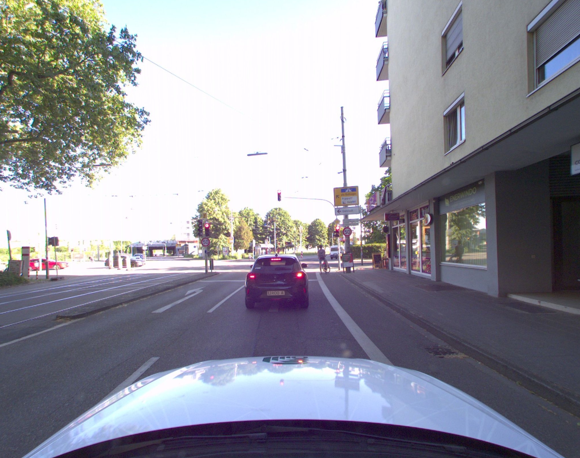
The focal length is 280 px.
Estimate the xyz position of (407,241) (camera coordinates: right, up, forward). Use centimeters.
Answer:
(577, -61, 1386)

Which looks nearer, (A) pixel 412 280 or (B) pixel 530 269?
(B) pixel 530 269

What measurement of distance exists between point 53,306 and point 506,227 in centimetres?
1275

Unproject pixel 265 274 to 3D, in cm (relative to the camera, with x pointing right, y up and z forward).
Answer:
(-63, -116, 704)

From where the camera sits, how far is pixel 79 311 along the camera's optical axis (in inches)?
255

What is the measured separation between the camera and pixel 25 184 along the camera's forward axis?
20.0m

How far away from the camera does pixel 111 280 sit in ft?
52.6

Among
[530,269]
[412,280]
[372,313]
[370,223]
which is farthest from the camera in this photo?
[370,223]

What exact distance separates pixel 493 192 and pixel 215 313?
303 inches

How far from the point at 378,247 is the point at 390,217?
77.3ft

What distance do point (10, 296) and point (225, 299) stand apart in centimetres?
887

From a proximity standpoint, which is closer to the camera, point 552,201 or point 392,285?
point 552,201

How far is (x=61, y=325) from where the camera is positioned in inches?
216

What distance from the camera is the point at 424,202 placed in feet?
38.4

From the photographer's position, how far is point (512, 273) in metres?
7.13

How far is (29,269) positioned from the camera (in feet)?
54.8

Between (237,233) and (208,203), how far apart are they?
34.2ft

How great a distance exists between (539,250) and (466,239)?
2.78m

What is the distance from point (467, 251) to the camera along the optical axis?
983 cm

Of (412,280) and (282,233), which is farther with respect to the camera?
(282,233)

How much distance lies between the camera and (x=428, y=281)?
419 inches

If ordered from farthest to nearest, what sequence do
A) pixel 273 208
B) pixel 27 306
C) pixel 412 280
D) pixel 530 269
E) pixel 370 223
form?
pixel 273 208, pixel 370 223, pixel 412 280, pixel 27 306, pixel 530 269

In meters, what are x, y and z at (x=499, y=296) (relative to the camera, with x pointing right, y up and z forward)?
(5.31, -1.71, 7.11)
